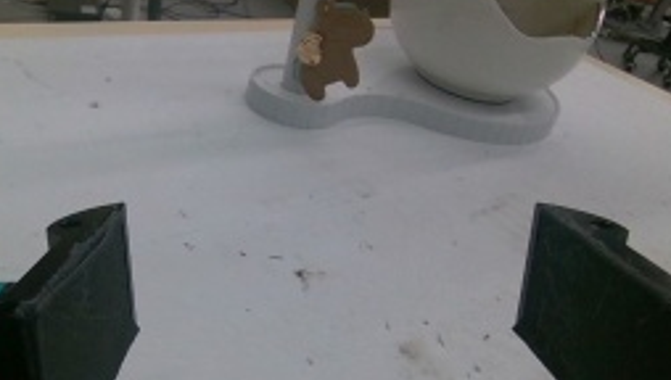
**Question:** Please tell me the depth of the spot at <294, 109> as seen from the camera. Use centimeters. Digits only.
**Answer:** 33.4

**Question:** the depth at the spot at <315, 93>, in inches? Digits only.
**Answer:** 13.2

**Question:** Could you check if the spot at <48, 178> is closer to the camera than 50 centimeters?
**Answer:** yep

